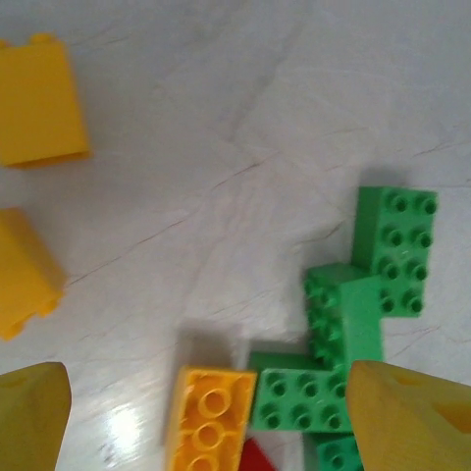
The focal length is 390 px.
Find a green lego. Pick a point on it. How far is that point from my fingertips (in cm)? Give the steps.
Where the fingertips would meet: pixel (207, 382), depth: about 9.3 cm
Green lego: pixel (341, 291), depth: about 16.9 cm
Ahead = object depth - fingertip depth = 16.9 - 9.3 = 7.6 cm
Right of the fingertips: about 6.0 cm
Down from the fingertips: about -1.1 cm
Straight-line distance = sqrt(ahead^2 + right^2 + down^2) = sqrt(7.6^2 + 6.0^2 + (-1.1)^2) = 9.7 cm
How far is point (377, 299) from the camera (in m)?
0.17
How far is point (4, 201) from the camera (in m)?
0.16
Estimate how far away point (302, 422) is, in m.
0.18
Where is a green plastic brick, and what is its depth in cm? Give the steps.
Location: (393, 216)
Edge pixels: (383, 315), (399, 188)
Span in pixels = sqrt((399 - 383)^2 + (315 - 188)^2) = 128 px
Physical span: about 6.1 cm
Distance = focal length * physical span / span in pixels = 390 * 6.1 / 128 = 18.6 cm
